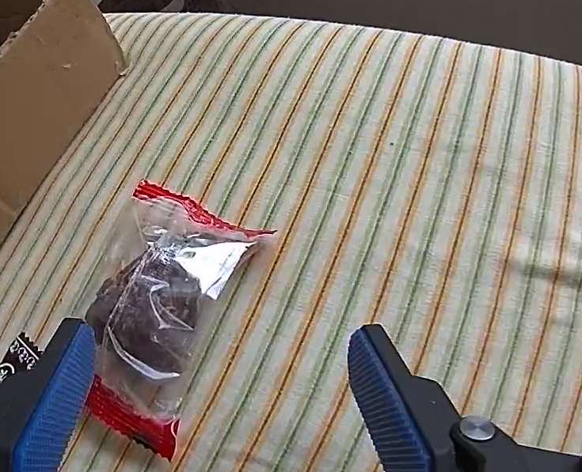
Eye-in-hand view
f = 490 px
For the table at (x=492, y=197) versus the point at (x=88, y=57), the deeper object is the point at (x=88, y=57).
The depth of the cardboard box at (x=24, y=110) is 174 mm.
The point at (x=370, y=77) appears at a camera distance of 194 mm.
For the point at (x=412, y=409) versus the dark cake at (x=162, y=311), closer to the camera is the point at (x=412, y=409).
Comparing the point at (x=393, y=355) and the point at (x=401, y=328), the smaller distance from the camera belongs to the point at (x=393, y=355).
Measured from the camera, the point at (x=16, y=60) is 160 mm away.
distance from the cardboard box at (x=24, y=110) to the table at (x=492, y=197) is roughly 185 mm
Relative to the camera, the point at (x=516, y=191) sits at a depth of 161 mm.
